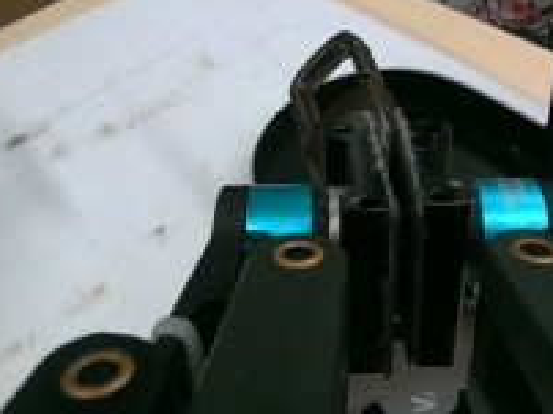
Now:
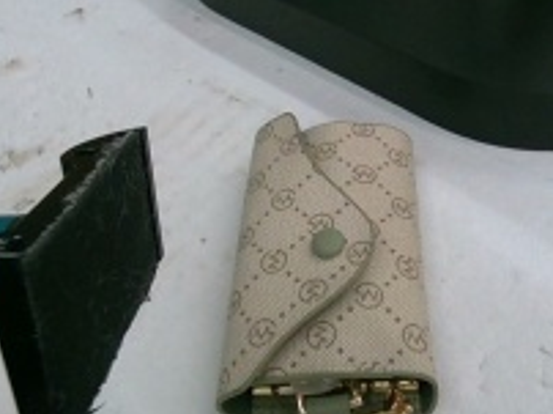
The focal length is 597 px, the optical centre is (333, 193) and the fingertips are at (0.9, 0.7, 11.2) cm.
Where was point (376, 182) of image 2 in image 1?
out of view
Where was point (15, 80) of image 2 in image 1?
[99, 314]
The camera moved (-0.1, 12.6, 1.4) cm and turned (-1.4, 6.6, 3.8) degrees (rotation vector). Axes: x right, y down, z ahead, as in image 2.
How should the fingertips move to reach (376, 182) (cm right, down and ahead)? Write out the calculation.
Match in image 1: out of view, so can't triangulate
Depth by eye ~ 20.7 cm
Right of the camera = (x - centre x) * depth / focal length = (376 - 333) * 20.7 / 597 = 1.5 cm
Down from the camera = (y - centre y) * depth / focal length = (182 - 193) * 20.7 / 597 = -0.4 cm
From the fingertips = (right, down, depth) - fingertips = (1.5, -0.4, 20.7) - (0.9, 0.7, 11.2) = (0.6, -1.1, 9.5) cm
Is that point where the fingertips would close? no
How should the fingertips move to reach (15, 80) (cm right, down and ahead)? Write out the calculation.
Match in image 1: (99, 314)
Lens distortion: small
Without the rotation = (99, 314) rotated by (1.4, -6.6, -3.8) degrees = (26, 323)
Parallax in y = 323 - 80 = 243 px
Pixels from centre = 323 - 193 = 130 px
Depth = (focal length * move down - pixels from centre * move ahead) / parallax = (597 * 12.6 - 130 * 1.4) / 243 = (7522.2 - 182) / 243 = 7340.2 / 243 = 30.2 cm
Right of the camera = (x - centre x) * depth / focal length = (15 - 333) * 30.2 / 597 = -16.1 cm
Down from the camera = (y - centre y) * depth / focal length = (80 - 193) * 30.2 / 597 = -5.7 cm
From the fingertips = (right, down, depth) - fingertips = (-16.1, -5.7, 30.2) - (0.9, 0.7, 11.2) = (-17.0, -6.4, 19.0) cm
Is that point where the fingertips would close? no
